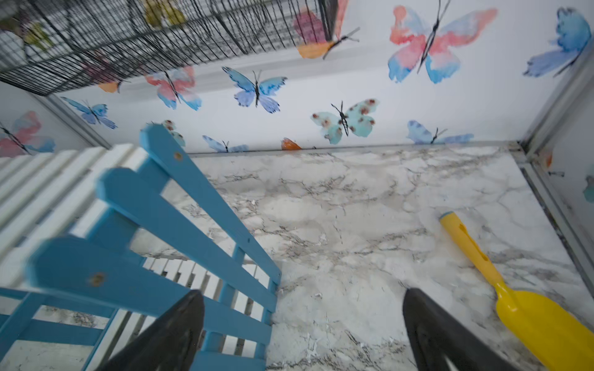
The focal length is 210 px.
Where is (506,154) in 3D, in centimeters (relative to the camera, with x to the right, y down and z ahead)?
(40.1, -5.3, 39.9)

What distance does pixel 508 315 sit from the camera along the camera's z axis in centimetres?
25.7

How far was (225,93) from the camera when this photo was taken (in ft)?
1.604

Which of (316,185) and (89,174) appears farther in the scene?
(316,185)

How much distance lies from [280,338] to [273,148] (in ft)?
1.353

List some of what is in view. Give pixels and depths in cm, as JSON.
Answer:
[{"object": "yellow toy shovel", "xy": [514, 305], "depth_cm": 26.2}]

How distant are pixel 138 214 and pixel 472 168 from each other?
512 millimetres

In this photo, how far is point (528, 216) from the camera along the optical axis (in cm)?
32.5

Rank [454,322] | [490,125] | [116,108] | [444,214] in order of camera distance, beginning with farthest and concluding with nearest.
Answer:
[116,108], [490,125], [444,214], [454,322]

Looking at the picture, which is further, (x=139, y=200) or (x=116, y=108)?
(x=116, y=108)

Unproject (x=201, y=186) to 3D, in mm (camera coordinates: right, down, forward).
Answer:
(-81, 2, 173)

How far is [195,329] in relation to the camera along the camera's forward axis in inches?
3.61

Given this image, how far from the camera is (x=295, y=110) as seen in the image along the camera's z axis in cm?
48.5

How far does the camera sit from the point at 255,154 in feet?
1.880

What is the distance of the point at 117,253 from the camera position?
0.113 m

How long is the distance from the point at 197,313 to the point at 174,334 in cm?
1.5

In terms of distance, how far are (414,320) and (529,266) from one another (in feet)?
1.110

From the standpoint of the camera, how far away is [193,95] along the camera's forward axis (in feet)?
1.667
